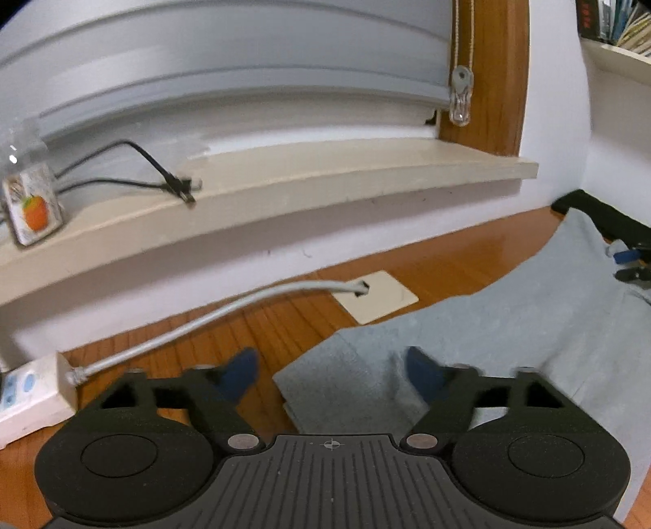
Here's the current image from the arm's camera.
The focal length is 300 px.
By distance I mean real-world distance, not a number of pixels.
The segment joining point (439,79) and point (408,82) has a length of 0.065 m.
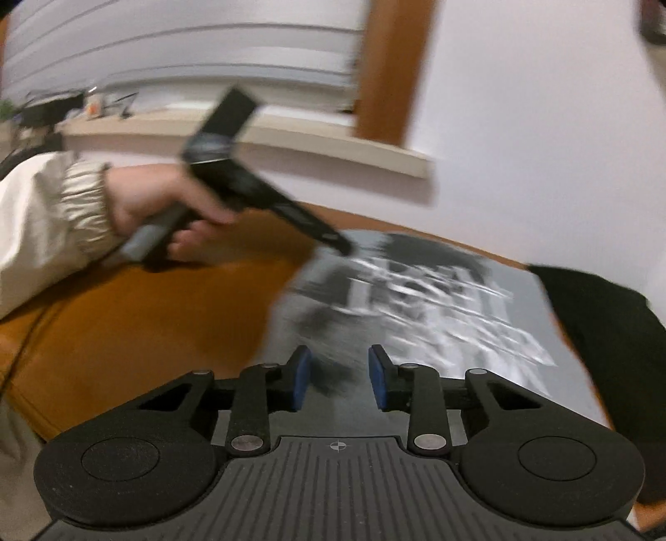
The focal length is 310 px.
The segment joining point (121,173) and point (302,79) has a length of 0.320 m.
